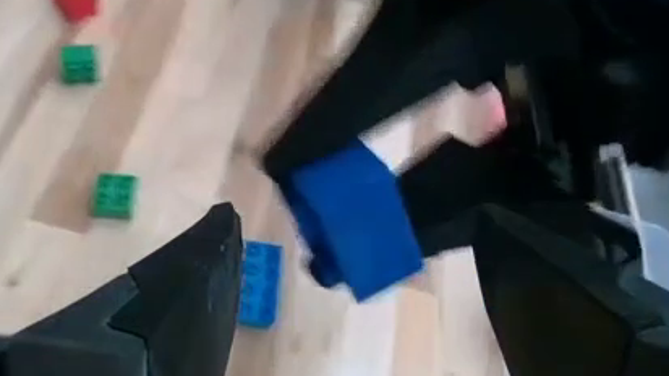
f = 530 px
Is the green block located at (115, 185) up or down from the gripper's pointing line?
down
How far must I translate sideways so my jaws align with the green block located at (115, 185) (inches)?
6.4 in to the left
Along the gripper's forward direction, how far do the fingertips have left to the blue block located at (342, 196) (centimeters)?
1.7 cm
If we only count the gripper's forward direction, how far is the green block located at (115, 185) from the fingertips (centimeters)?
28.6 cm
